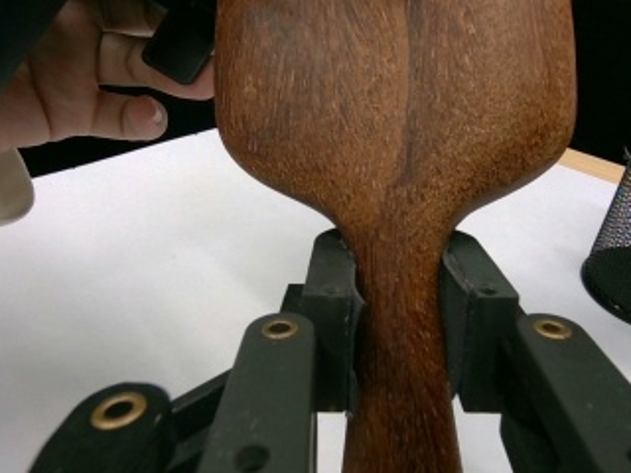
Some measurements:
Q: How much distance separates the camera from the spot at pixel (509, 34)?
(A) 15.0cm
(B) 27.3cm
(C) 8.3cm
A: C
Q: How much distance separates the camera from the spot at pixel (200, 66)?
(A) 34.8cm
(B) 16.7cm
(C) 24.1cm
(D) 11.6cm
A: B
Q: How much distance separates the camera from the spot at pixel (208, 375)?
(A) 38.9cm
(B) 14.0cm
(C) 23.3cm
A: C
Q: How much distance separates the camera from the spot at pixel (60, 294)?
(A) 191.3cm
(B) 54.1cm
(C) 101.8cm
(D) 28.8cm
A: D
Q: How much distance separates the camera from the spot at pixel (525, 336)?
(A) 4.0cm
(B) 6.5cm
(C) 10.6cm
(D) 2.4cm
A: B
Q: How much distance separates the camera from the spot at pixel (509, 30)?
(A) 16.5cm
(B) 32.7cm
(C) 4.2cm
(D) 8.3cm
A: D
